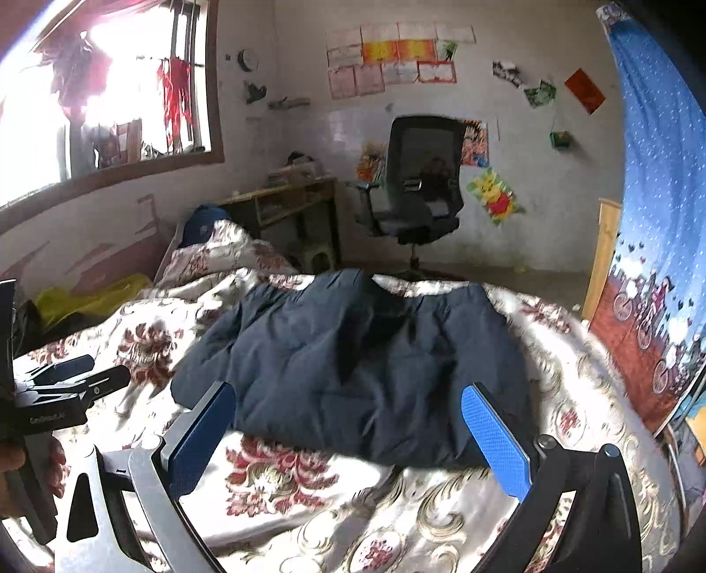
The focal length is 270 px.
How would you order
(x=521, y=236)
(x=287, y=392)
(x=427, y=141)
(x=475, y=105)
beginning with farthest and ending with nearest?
(x=521, y=236) → (x=475, y=105) → (x=427, y=141) → (x=287, y=392)

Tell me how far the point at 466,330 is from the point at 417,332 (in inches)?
2.92

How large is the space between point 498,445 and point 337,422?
23.6 cm

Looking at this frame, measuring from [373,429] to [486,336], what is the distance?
20.0 cm

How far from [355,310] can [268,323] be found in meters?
0.132

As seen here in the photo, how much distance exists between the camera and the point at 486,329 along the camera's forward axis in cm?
35.0

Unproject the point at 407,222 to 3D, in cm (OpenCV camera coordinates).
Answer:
(26.2, -37.6, 115.8)

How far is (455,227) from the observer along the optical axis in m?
1.175

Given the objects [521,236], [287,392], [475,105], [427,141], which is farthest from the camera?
[521,236]

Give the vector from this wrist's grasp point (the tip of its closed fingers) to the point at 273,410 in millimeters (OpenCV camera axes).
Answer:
(-92, 88, 169)

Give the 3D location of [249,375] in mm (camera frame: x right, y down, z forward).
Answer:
(-131, 92, 329)

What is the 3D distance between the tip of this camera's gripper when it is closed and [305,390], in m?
0.189

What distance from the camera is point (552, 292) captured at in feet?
4.813

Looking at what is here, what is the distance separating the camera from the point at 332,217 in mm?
2075

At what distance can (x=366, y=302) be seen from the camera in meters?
0.379

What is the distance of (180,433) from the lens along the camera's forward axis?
2.77 inches

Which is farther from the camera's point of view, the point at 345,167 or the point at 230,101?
the point at 345,167

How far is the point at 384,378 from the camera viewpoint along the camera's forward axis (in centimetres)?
31.9

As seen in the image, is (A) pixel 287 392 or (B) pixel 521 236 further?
(B) pixel 521 236

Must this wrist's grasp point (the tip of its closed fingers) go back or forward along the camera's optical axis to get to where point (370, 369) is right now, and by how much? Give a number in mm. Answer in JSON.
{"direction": "forward", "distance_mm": 197}

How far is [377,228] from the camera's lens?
4.091 ft

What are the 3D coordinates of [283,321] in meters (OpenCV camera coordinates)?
(-0.096, 0.022, 0.386)

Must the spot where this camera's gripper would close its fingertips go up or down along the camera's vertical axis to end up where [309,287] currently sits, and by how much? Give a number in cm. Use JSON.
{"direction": "up", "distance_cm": 6.7}

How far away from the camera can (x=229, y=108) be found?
3.890 ft

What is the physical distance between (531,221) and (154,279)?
2.339m

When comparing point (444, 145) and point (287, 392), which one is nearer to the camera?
point (287, 392)

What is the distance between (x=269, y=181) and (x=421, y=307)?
1.674 m
